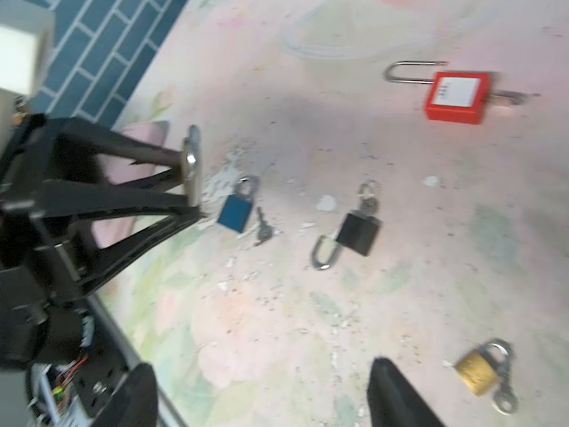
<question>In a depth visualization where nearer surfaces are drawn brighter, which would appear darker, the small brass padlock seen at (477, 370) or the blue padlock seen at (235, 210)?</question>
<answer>the blue padlock</answer>
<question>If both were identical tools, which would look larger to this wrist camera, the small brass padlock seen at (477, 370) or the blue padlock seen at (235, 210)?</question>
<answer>the small brass padlock</answer>
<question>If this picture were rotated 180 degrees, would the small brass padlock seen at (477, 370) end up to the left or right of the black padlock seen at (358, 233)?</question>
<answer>left</answer>
